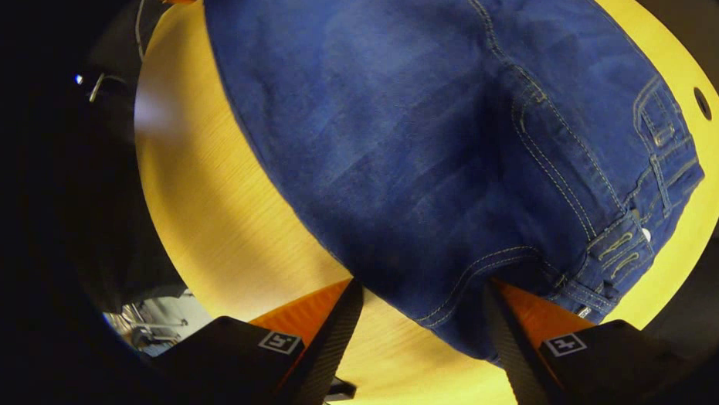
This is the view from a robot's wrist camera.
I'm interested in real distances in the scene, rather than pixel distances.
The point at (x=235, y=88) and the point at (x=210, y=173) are 0.076 m apart.
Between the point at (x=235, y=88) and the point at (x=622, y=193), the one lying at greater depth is the point at (x=235, y=88).
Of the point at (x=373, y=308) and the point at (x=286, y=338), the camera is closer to the point at (x=286, y=338).
